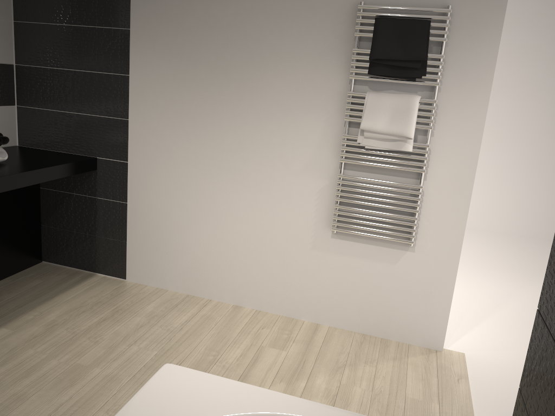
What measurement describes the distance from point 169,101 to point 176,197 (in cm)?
61

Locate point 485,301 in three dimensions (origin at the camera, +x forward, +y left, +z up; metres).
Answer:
(3.56, -1.54, -0.81)

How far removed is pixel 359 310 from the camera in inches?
115

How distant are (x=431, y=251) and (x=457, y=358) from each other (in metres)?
0.64

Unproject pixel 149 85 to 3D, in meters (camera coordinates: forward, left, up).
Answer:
(3.02, 0.80, 0.67)

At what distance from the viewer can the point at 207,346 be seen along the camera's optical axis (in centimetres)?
265

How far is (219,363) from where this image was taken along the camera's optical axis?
2.51m

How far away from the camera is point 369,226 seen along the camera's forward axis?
279cm

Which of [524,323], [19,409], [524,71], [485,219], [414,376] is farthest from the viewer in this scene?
[485,219]

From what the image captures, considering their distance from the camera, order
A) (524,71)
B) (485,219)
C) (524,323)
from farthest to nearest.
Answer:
1. (485,219)
2. (524,71)
3. (524,323)

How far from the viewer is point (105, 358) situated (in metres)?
2.46

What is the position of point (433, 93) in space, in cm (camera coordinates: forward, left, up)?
(255, -83, 53)

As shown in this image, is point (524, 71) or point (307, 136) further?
point (524, 71)

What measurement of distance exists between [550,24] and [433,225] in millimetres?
3490

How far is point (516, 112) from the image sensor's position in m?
5.15

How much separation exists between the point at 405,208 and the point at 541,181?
3.33 metres

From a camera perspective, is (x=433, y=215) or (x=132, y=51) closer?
(x=433, y=215)

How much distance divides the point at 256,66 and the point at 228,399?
2.03 metres

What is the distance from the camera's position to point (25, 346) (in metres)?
2.50

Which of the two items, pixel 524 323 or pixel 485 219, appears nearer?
pixel 524 323

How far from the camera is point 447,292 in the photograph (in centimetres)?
274

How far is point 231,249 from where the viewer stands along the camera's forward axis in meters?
3.08

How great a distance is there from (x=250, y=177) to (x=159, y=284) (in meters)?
1.03
